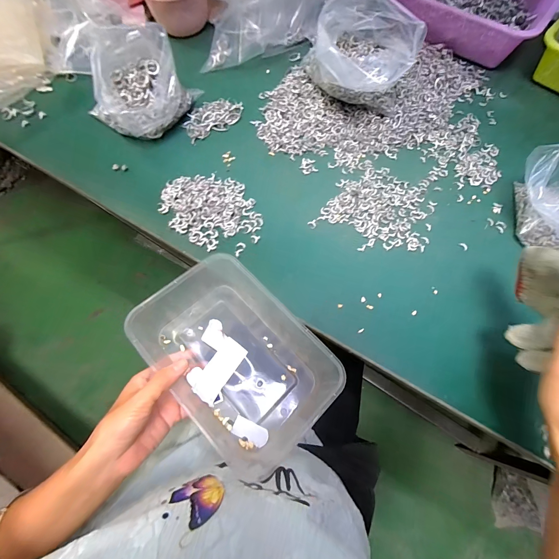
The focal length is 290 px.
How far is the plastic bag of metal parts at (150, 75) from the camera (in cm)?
48.4
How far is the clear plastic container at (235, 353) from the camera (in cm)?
33.2
